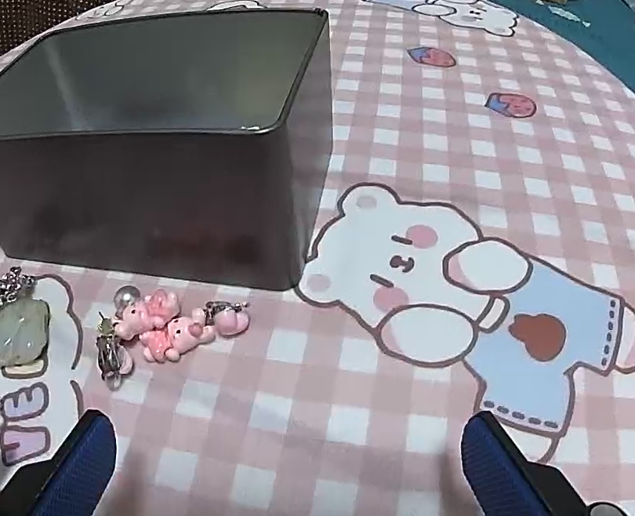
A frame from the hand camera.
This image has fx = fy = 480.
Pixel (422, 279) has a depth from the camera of 17.6 cm.
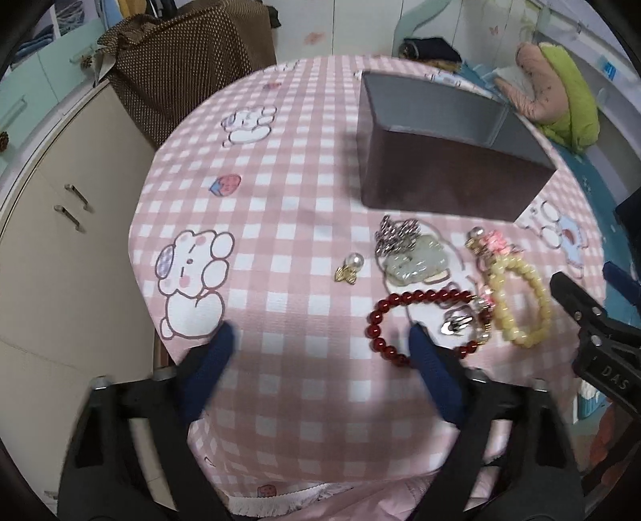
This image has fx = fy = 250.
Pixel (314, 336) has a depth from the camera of 13.1 cm.
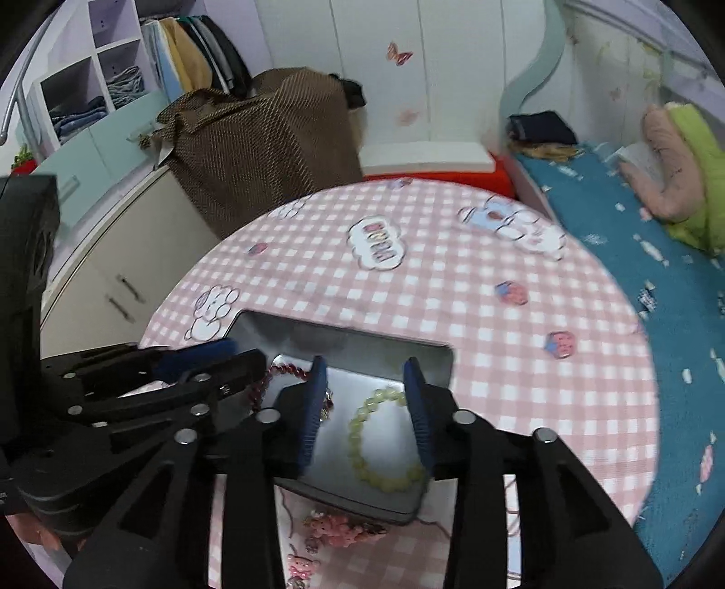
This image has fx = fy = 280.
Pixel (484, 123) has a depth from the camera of 113.8 cm.
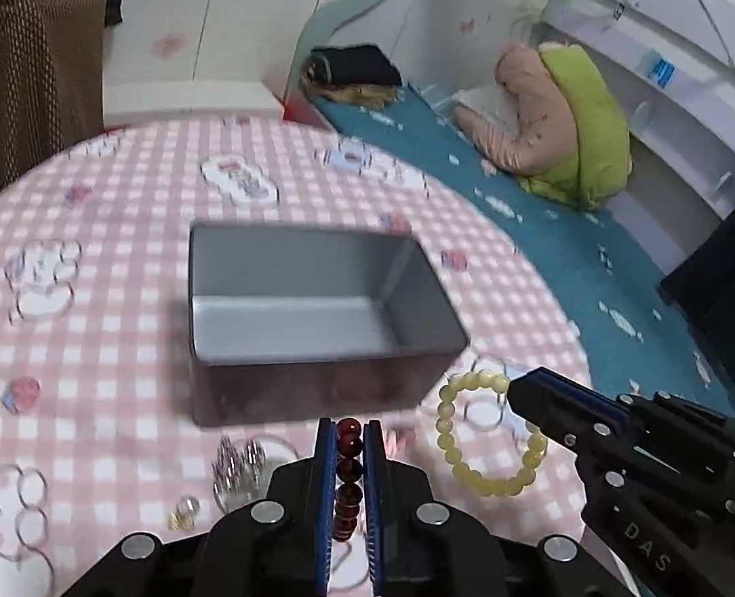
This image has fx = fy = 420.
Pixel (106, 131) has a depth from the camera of 100.4 cm.
